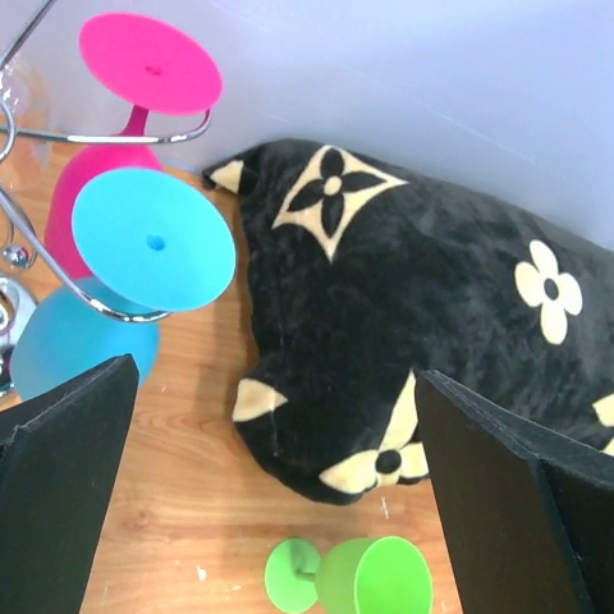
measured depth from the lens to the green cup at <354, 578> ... 15.7 inches
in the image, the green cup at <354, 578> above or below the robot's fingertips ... Below
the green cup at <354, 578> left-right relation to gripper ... Right
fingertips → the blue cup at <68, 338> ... 6.6 inches
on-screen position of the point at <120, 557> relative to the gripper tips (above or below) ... Below
